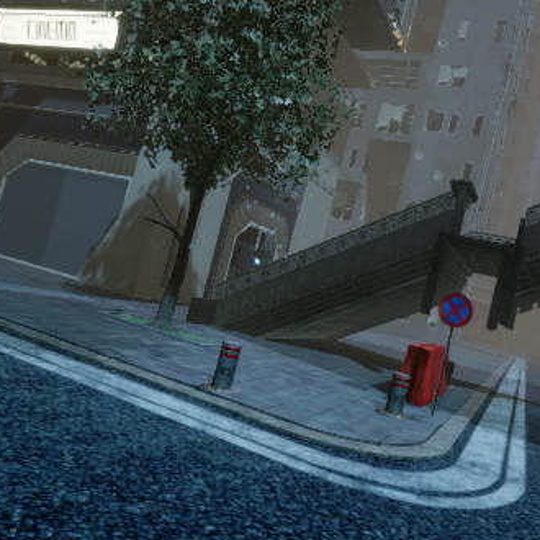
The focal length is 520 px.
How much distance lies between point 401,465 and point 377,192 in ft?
112

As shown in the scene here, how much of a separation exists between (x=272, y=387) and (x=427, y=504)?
127 inches

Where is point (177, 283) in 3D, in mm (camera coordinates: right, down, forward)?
(-1651, 250, 9928)

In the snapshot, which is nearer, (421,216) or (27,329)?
(27,329)

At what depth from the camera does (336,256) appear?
38.3ft

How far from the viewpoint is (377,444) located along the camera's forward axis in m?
5.48

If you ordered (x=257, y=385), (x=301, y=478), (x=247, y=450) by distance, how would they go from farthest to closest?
(x=257, y=385) → (x=247, y=450) → (x=301, y=478)

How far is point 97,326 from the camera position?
8719 millimetres

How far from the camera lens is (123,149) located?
15749 mm

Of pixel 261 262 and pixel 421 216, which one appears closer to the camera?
pixel 421 216

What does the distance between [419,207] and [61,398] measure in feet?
26.8

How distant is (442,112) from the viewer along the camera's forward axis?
31.9m

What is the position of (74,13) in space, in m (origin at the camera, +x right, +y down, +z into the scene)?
(-5.65, -7.56, 15.96)

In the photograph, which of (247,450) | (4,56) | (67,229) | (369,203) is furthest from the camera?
(369,203)

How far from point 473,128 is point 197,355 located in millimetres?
28442

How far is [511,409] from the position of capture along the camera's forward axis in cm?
1047

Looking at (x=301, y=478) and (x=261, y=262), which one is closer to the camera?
(x=301, y=478)

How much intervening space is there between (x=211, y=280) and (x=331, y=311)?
7.33m

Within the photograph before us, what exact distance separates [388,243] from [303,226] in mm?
12171

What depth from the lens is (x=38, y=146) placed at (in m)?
17.3

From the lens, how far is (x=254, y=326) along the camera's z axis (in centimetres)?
1231

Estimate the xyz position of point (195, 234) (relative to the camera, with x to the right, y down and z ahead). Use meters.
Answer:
(-2.21, -1.10, 16.53)

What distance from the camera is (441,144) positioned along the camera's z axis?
31.6 m
